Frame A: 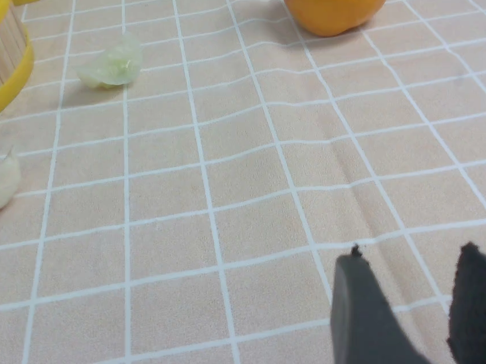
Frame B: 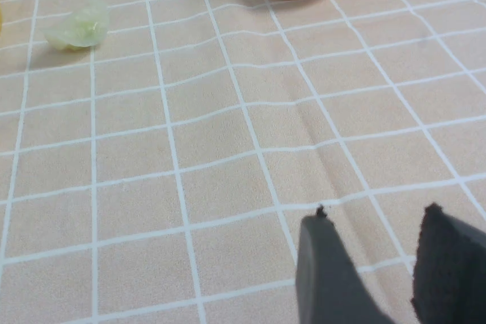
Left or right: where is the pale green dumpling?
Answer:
Left.
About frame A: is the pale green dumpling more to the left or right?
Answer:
Left.
